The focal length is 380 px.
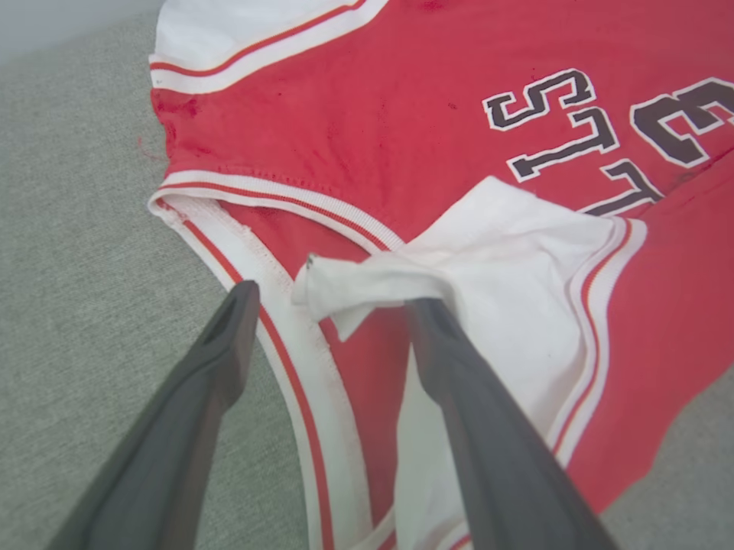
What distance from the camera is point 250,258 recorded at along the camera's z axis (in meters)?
0.156

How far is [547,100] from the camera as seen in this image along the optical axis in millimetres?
202

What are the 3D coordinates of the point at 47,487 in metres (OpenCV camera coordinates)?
(-0.110, 0.074, 0.122)

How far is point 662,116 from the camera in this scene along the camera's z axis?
20.3cm

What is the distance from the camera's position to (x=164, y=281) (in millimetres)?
151

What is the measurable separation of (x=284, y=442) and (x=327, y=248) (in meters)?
0.077

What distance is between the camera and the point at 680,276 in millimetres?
166

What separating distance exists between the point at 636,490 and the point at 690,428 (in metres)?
0.035

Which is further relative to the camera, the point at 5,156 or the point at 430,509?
the point at 5,156

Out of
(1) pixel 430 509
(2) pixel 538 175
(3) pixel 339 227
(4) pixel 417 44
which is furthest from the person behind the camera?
(4) pixel 417 44

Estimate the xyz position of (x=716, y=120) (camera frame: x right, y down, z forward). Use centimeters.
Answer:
(19.4, -8.6, 20.4)

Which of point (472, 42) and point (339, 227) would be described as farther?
point (472, 42)

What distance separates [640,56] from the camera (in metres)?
0.223

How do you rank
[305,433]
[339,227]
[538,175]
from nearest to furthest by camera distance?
1. [305,433]
2. [339,227]
3. [538,175]

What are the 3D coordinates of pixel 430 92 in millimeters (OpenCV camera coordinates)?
(34, -98, 199)

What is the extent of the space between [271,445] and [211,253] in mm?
80

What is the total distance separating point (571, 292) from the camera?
146mm

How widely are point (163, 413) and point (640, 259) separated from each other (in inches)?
7.42

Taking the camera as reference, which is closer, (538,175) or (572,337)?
(572,337)

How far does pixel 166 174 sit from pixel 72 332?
7.6cm

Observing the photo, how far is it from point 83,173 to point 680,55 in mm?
348

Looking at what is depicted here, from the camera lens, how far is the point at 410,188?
17.5 cm

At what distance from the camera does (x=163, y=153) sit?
178mm
